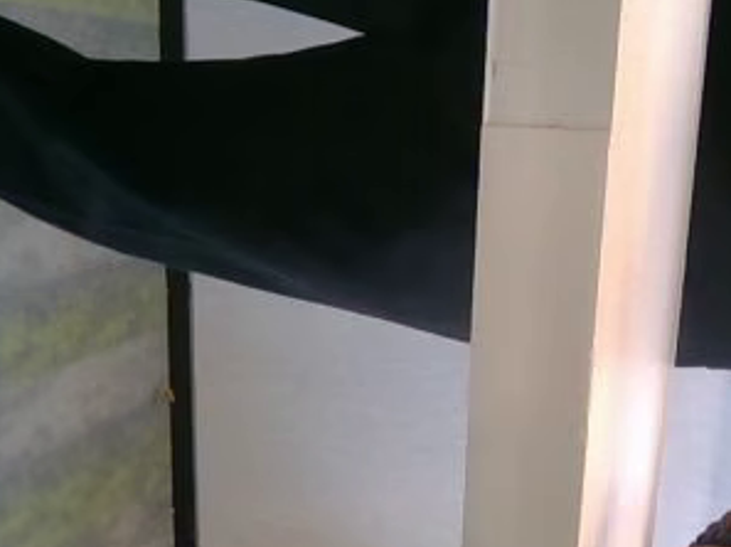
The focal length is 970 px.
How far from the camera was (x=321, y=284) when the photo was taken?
2.218 feet

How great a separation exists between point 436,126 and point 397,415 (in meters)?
0.886

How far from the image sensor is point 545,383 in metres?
0.122

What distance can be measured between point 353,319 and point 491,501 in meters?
1.325

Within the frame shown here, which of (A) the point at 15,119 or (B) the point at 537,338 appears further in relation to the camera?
(A) the point at 15,119

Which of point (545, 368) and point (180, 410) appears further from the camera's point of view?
point (180, 410)

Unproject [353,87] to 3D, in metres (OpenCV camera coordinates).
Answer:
(-0.007, -0.121, 0.652)

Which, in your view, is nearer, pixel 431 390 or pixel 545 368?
pixel 545 368

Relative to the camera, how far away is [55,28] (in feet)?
4.100

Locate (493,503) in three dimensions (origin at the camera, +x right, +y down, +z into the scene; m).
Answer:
(0.017, 0.031, 0.127)

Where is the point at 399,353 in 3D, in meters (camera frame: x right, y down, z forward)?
(0.052, 0.119, 1.433)

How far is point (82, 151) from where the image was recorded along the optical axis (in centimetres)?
70.8

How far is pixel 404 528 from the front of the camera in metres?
1.481

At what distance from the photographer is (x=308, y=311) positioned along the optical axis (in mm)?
1472

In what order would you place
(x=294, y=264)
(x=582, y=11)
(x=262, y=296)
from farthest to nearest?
(x=262, y=296)
(x=294, y=264)
(x=582, y=11)

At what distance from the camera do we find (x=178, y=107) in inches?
27.51

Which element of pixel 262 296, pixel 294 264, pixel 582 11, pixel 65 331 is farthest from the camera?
pixel 262 296

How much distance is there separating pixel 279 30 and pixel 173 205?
0.787 metres

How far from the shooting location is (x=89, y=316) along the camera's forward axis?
1356 millimetres

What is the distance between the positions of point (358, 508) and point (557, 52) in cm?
144.1

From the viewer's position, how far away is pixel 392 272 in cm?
64.5

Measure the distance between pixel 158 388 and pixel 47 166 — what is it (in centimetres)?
85.7

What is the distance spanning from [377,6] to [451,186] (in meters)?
0.139
